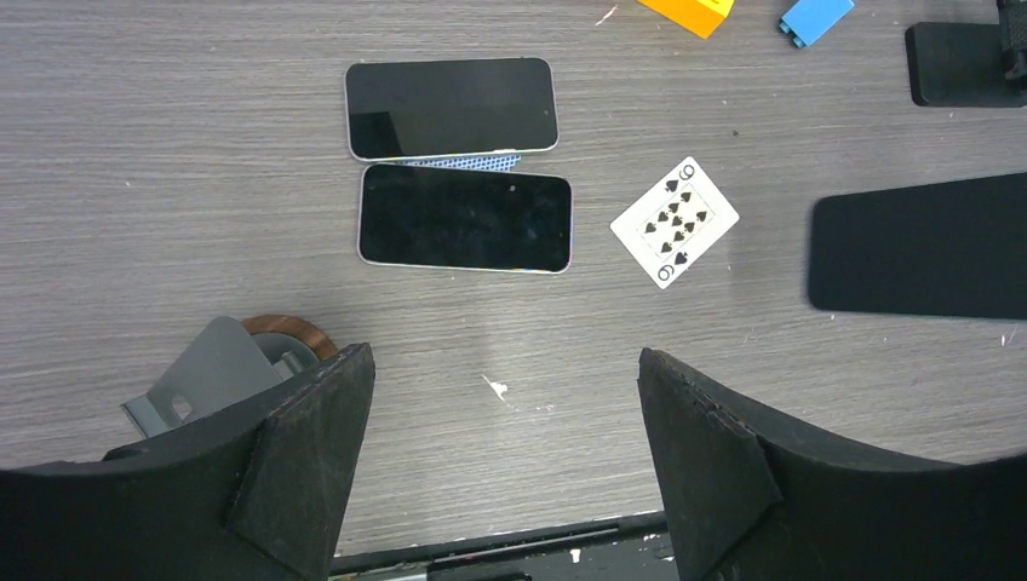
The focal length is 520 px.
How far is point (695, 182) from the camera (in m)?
0.399
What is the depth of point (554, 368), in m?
0.372
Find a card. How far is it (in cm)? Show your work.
Location: (678, 218)
Opposite edges: (648, 190), (703, 253)
Size in pixels = sqrt((703 - 648)^2 + (253 - 190)^2) = 84 px
Physical size ≈ 6.3 cm
Depth = focal length * physical size / size in pixels = 520 * 6.3 / 84 = 39.0 cm
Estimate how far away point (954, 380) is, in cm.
42.2
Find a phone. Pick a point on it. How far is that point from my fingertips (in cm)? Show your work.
Where the fingertips would meet: pixel (502, 356), depth ≈ 14.9 cm
Phone: pixel (440, 108), depth ≈ 36.5 cm
Ahead = object depth - fingertip depth = 36.5 - 14.9 = 21.6 cm
Right of the fingertips ≈ -4.8 cm
Down from the fingertips ≈ -14.7 cm
Straight-line distance = sqrt(ahead^2 + right^2 + down^2) = sqrt(21.6^2 + (-4.8)^2 + (-14.7)^2) = 26.6 cm
